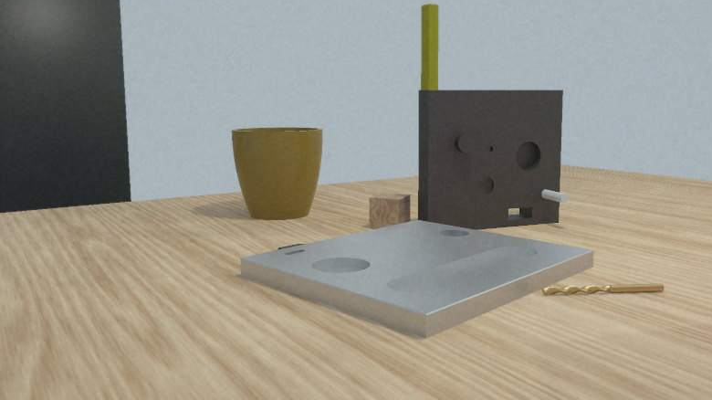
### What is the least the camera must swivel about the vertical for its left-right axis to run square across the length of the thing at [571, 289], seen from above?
88°

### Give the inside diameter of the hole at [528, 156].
0.03 m

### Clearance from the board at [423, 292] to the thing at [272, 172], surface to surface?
0.13 m

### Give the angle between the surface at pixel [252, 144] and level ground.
87°

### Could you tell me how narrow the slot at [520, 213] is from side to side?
0.01 m

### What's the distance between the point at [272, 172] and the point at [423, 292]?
0.30 m

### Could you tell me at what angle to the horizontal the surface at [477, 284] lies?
0°

